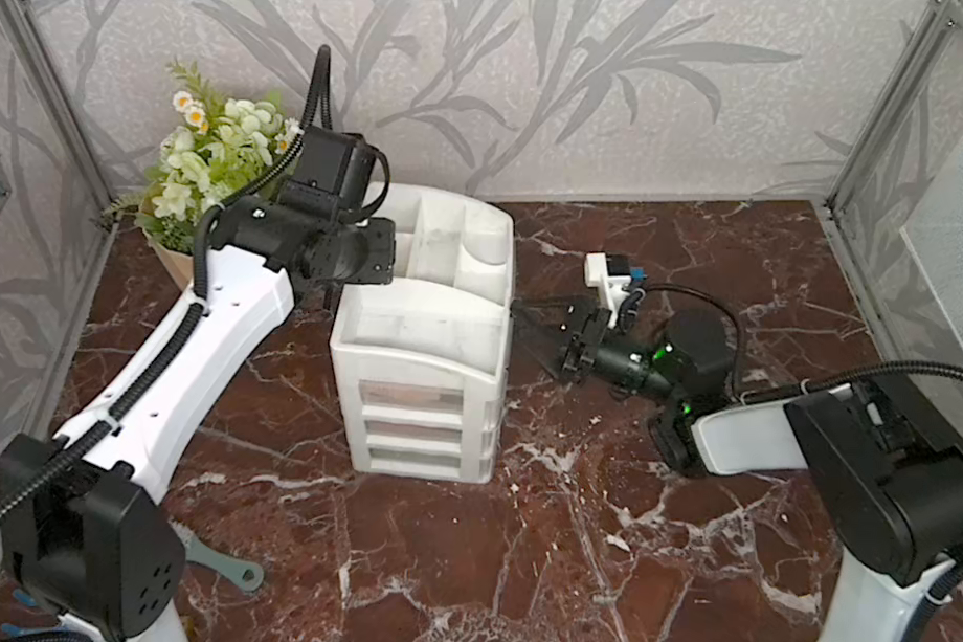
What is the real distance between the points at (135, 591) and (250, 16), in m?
0.778
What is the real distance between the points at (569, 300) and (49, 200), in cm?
78.6
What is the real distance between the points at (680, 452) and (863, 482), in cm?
25.0
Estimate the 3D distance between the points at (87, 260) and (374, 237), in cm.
68.6
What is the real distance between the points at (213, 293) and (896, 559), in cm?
48.7
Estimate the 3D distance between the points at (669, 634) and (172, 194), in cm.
71.7
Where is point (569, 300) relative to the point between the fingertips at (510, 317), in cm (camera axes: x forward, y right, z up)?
-5.8, 5.7, 2.2
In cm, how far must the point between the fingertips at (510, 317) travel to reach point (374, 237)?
19.9
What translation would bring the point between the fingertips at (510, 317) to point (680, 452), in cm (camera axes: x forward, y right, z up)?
-9.9, 15.9, -12.7
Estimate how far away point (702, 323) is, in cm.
75.0
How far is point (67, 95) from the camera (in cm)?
109.3
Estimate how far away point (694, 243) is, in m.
1.175
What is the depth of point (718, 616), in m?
0.836
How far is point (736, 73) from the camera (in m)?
1.104
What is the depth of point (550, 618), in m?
0.835
